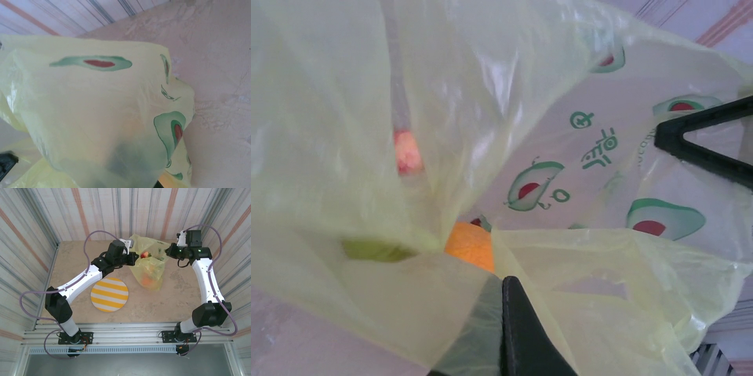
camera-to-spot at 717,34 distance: 18 inches
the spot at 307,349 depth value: 11 inches
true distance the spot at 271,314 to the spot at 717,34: 27 inches
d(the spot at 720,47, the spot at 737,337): 20 inches
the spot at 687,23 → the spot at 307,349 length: 26 inches
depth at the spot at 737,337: 22 inches
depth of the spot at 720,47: 18 inches
